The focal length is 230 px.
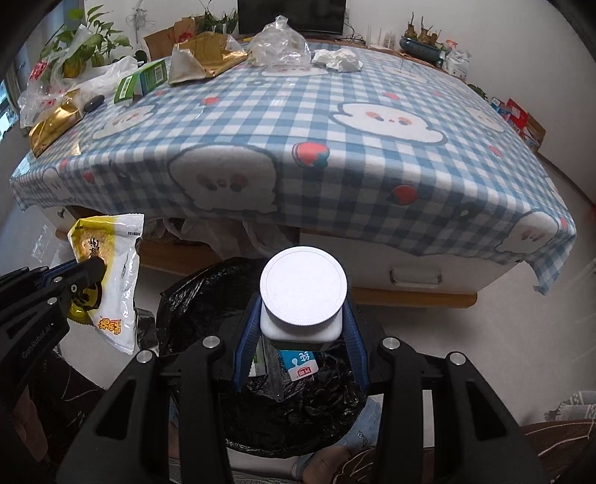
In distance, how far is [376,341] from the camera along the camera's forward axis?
2.98 inches

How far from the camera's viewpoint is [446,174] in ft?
0.51

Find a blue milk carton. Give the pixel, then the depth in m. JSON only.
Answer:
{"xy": [300, 363], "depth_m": 0.440}

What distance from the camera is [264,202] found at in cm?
19.8

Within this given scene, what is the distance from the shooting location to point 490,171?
0.17m

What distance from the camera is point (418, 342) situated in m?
0.52

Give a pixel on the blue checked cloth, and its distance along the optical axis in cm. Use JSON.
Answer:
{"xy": [335, 149], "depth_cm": 15.9}

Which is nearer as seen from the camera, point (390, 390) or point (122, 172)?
point (390, 390)

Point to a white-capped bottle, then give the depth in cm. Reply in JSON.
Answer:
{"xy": [304, 287], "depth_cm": 9.6}

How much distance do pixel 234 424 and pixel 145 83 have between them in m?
0.55

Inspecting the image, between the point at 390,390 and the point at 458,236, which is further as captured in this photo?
the point at 458,236

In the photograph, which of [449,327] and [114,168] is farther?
[449,327]

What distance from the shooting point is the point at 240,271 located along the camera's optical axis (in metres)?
0.33

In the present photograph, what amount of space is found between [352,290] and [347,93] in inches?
12.85

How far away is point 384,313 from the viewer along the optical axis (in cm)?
56.4

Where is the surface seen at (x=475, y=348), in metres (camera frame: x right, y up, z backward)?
(0.517, -0.319, -0.493)

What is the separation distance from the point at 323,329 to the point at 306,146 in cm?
12.6

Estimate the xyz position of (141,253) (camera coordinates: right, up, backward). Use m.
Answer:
(-0.377, -0.025, -0.437)

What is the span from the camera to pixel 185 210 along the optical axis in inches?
8.92

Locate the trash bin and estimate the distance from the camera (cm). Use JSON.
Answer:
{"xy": [298, 410], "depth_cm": 30.8}

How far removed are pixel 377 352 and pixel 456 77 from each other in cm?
182.6
